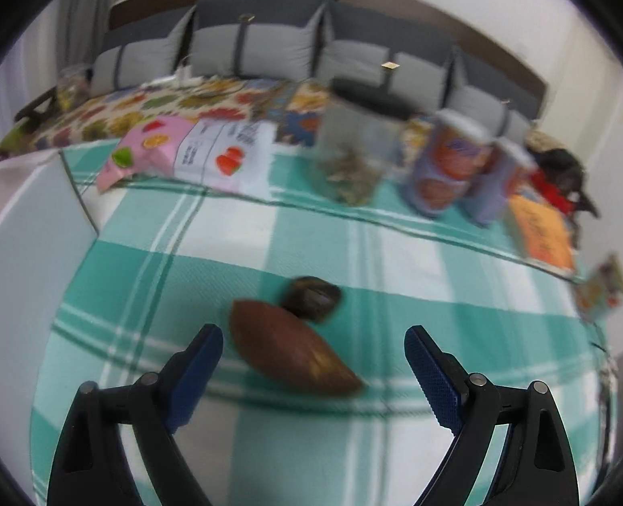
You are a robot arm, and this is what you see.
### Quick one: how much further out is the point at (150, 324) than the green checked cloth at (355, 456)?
~3.0cm

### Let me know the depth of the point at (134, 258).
~17.0cm

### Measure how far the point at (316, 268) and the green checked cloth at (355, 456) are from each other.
~14.0cm

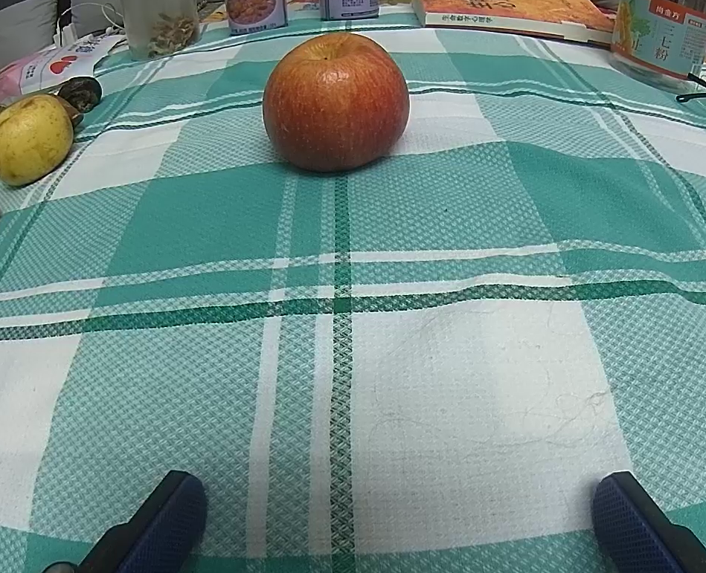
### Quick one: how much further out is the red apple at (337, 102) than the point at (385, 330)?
~3.5cm

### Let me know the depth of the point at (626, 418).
~11.1cm

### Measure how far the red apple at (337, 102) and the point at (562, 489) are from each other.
~15.9cm

